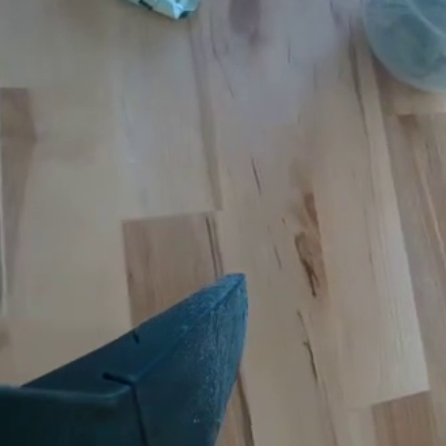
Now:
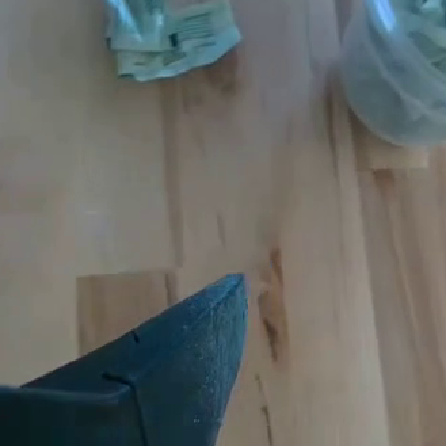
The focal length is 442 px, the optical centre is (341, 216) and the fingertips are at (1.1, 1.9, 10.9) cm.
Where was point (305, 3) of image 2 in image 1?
out of view
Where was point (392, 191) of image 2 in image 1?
[417, 136]
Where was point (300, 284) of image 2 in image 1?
[334, 225]
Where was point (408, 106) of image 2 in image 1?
[436, 41]
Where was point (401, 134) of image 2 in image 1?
[426, 78]
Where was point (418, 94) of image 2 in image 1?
out of view
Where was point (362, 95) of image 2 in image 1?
[386, 42]
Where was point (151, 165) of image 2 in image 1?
[185, 110]
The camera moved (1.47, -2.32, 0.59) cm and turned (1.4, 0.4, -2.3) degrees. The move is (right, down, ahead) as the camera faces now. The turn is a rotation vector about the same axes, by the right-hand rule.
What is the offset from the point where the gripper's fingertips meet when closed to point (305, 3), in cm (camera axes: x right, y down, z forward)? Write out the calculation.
In image 1: out of view, so can't triangulate
Depth ~ 24.4 cm
Right of the camera = (x - centre x) * depth / focal length = (305 - 341) * 24.4 / 442 = -2.0 cm
Down from the camera = (y - centre y) * depth / focal length = (3 - 216) * 24.4 / 442 = -11.8 cm
From the fingertips = (right, down, depth) - fingertips = (-2.0, -11.8, 24.4) - (1.1, 1.9, 10.9) = (-3.1, -13.7, 13.5) cm
Would closing now pinch that exact spot? no
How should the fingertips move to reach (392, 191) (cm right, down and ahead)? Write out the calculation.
In image 1: (417, 136)
Lens distortion: small
With the camera's turn undone = (417, 136) rotated by (-1.4, -0.4, 2.3) degrees = (416, 150)
Parallax in y = 150 - 191 = -41 px
Pixels from centre = 150 - 216 = -66 px
Depth = (focal length * move down - pixels from centre * move ahead) / parallax = (442 * (-2.32) - (-66) * 0.59) / (-41) = (-1025.44 - (-38.94)) / (-41) = -986.5 / (-41) = 24.1 cm
Right of the camera = (x - centre x) * depth / focal length = (392 - 341) * 24.1 / 442 = 2.8 cm
Down from the camera = (y - centre y) * depth / focal length = (191 - 216) * 24.1 / 442 = -1.4 cm
From the fingertips = (right, down, depth) - fingertips = (2.8, -1.4, 24.1) - (1.1, 1.9, 10.9) = (1.7, -3.3, 13.2) cm
Would closing now pinch that exact spot? no
